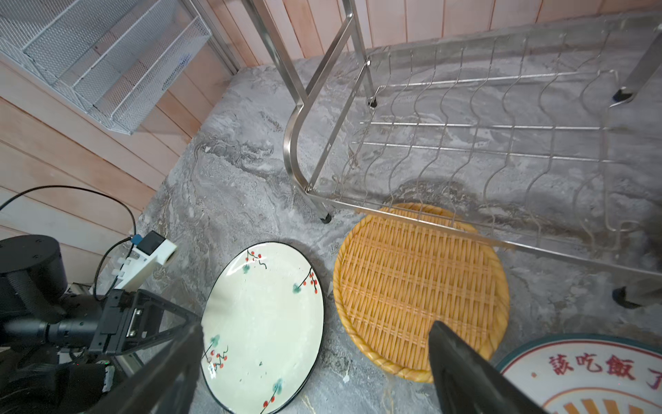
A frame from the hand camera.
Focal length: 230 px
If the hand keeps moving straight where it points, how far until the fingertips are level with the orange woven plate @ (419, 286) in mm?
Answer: 132 mm
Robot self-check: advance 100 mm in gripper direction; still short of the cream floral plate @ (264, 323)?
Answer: Yep
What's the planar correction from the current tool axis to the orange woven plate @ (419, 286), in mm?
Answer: 121 mm to the right and 110 mm down
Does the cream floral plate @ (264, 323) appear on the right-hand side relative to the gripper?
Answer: Nope
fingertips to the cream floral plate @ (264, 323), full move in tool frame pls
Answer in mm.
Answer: 67 mm to the left, 198 mm down and 158 mm forward
